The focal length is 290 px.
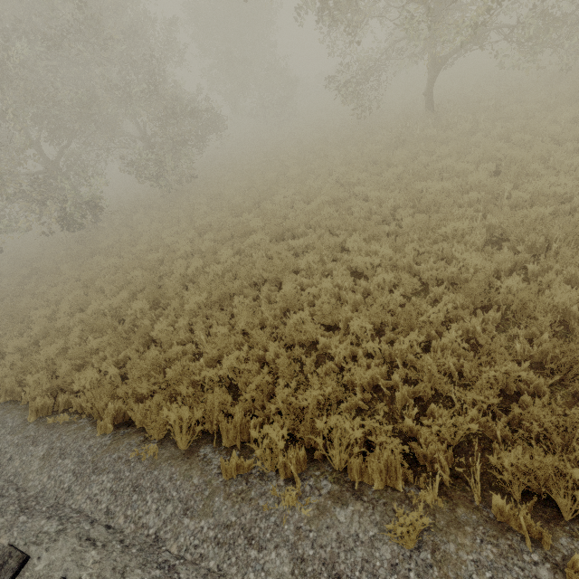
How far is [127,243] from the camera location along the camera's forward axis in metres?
13.7

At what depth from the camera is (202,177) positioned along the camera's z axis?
2141cm

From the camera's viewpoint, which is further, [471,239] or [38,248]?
[38,248]

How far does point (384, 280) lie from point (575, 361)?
10.6ft

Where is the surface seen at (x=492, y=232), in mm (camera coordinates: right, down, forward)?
(4774, -1329, 6805)

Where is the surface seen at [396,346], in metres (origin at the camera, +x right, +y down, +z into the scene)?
(1.77, 0.94, 4.79)

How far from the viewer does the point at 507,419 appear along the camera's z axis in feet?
11.8

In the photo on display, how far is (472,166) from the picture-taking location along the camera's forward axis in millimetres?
8461

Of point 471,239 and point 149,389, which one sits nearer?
point 149,389

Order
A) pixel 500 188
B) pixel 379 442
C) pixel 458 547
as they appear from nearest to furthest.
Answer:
pixel 458 547 → pixel 379 442 → pixel 500 188

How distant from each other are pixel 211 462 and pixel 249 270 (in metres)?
5.17

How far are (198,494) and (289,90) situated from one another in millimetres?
32992

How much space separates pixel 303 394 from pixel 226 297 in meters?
3.92

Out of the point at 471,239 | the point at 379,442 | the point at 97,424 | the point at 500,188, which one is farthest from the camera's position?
the point at 500,188

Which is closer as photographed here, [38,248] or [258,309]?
[258,309]

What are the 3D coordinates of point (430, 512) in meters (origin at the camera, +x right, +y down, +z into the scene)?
(1.48, 2.34, 3.04)

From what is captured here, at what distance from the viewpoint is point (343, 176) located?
11.5 metres

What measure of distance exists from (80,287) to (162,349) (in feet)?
24.2

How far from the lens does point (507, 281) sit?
16.4 feet

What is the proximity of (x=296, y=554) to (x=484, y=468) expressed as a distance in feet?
7.95

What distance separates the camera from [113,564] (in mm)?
3389

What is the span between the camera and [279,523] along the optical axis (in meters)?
3.29

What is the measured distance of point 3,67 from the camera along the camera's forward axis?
1245 centimetres
